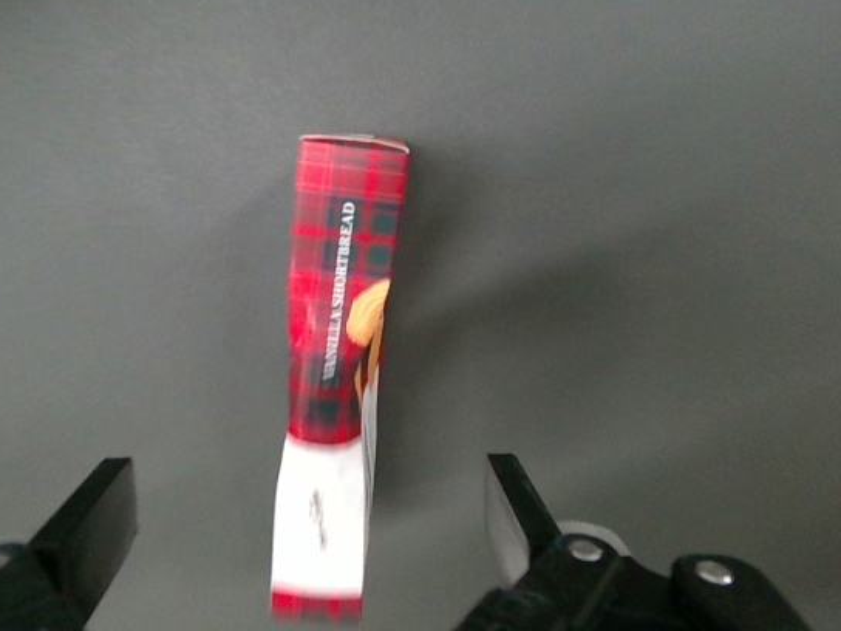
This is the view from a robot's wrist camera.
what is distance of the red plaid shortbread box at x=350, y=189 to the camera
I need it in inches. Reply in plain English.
I'd say 8.7 in.

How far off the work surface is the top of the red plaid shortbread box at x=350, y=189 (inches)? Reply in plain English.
Its top is 3.9 in up.

